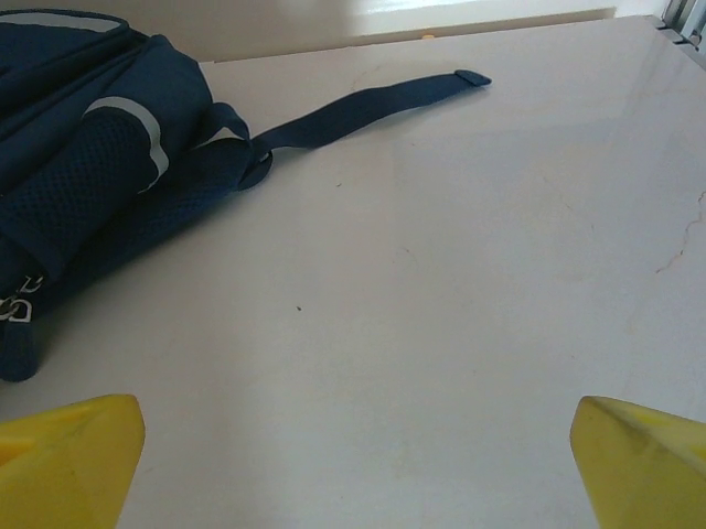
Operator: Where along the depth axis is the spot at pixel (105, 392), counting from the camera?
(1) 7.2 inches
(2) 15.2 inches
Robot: 1
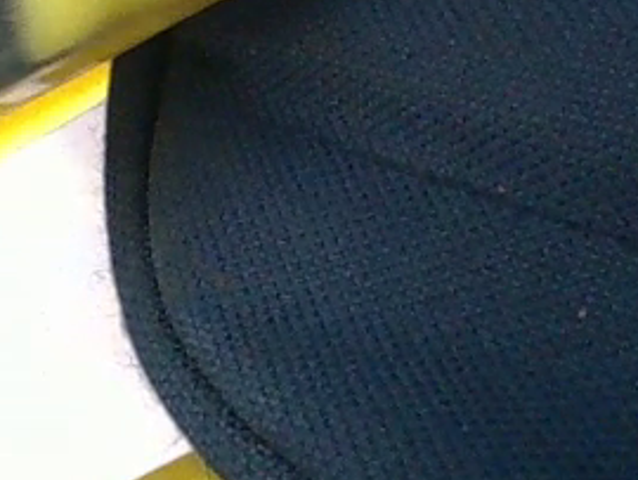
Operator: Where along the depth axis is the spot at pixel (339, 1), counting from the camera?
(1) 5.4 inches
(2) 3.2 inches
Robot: 2
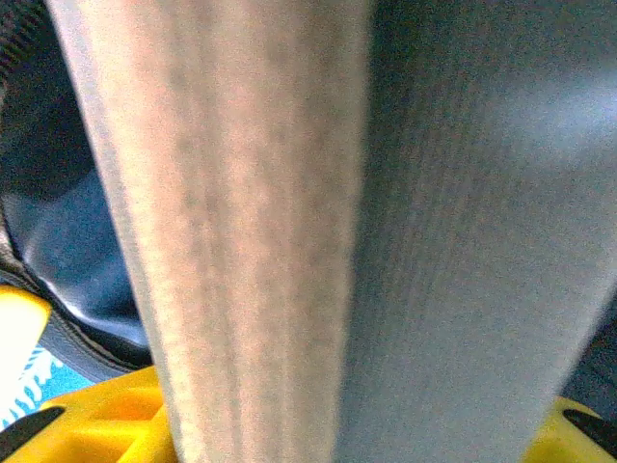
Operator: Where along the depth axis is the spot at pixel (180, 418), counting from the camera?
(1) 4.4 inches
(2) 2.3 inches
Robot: 2
